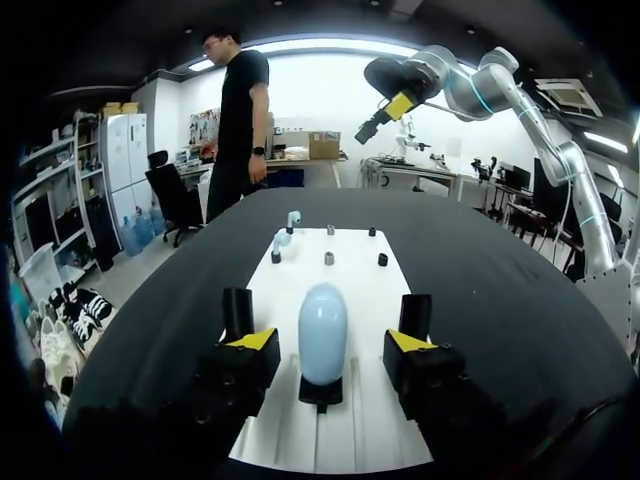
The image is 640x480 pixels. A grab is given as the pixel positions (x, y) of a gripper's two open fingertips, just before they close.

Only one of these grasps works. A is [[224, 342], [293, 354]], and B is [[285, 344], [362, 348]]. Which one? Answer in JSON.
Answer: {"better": "B", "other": "finger_hits_object"}

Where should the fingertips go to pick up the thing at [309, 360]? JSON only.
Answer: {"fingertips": [[280, 350], [366, 355]]}

